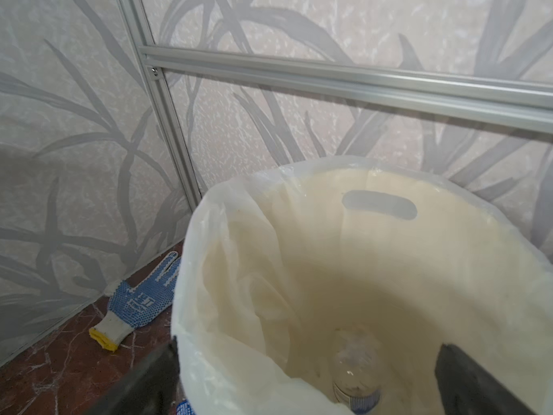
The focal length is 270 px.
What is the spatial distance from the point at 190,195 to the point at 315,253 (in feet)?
1.609

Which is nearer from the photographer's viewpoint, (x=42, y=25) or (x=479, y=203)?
(x=479, y=203)

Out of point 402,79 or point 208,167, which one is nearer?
point 402,79

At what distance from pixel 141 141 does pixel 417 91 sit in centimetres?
58.7

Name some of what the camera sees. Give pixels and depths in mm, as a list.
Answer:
- blue label [363, 402]: 360 mm

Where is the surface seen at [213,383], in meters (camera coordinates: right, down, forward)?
(-0.032, 0.088, 0.152)

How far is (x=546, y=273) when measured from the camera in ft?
0.568

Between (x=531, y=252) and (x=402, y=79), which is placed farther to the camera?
(x=402, y=79)

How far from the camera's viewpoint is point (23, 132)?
0.504 meters

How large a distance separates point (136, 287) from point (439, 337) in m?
0.571

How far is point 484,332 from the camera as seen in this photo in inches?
9.15

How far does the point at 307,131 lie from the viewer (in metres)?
0.417

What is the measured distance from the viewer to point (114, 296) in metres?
0.591

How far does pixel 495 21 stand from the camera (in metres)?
0.215

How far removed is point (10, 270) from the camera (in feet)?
1.817

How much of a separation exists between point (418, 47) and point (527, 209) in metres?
0.200

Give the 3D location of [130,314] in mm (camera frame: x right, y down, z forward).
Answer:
(-274, 191, 556)

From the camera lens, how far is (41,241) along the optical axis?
57.4 cm
